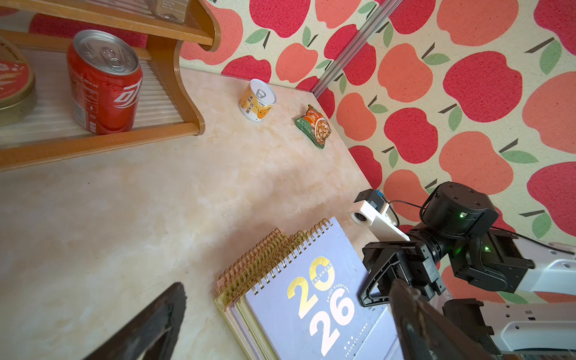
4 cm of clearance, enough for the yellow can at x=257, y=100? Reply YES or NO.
NO
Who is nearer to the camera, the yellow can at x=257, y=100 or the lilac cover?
The lilac cover
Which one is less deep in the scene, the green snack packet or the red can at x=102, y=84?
The red can
